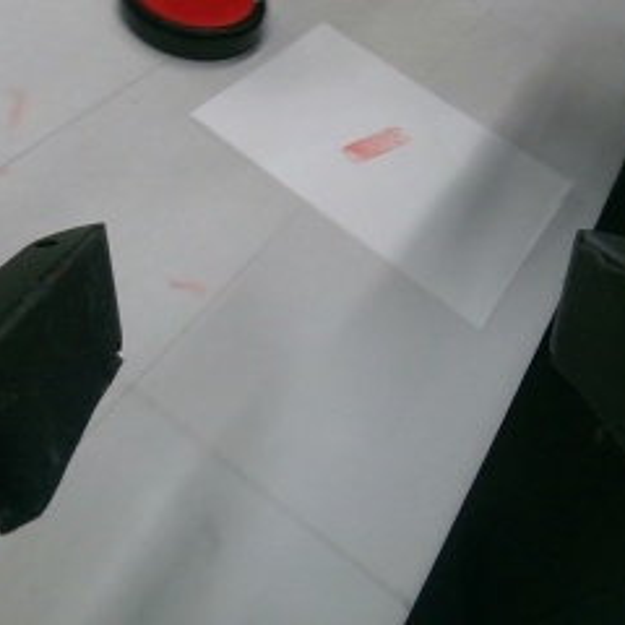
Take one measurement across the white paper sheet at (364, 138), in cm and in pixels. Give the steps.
Actual size ≈ 14.7 cm
Edges: (264, 65), (525, 256)
Size in the image = √((525 - 264)² + (256 - 65)²) = 323 px
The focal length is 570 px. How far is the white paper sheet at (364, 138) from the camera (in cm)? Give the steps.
Depth = focal length · actual size / size in the image = 570 · 14.7 / 323 = 25.9 cm
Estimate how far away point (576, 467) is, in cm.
21.3
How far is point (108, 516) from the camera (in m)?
0.159
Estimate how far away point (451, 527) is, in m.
0.196
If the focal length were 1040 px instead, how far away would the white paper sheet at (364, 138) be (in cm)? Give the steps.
Depth = focal length · actual size / size in the image = 1040 · 14.7 / 323 = 47.3 cm
